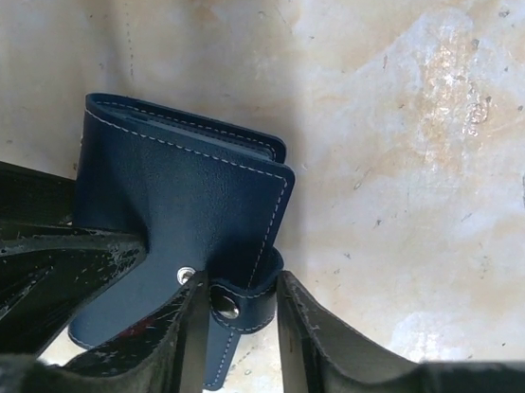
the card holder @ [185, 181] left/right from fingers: Left 1.9 cm
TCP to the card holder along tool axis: 1.8 cm
